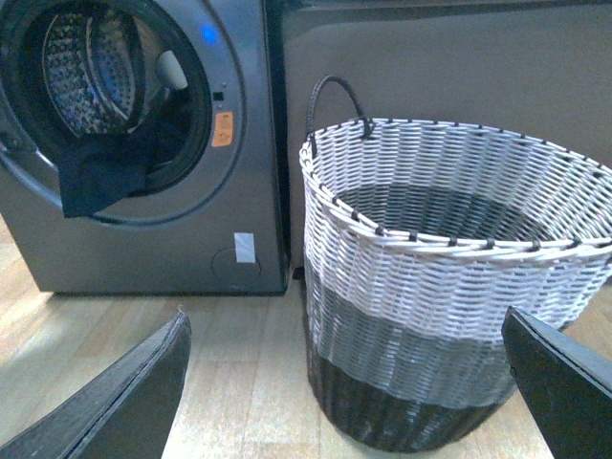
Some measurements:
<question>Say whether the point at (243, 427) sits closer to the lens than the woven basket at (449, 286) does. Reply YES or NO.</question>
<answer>NO</answer>
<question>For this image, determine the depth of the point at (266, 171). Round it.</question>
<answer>around 66 cm</answer>
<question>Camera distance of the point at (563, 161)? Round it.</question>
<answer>around 54 cm</answer>
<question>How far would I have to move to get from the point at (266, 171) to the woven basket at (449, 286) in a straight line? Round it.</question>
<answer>around 41 cm</answer>
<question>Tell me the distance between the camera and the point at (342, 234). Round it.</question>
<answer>around 36 cm</answer>
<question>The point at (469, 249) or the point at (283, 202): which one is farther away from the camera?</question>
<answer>the point at (283, 202)</answer>
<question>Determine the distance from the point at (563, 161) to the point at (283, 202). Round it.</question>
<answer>around 45 cm</answer>
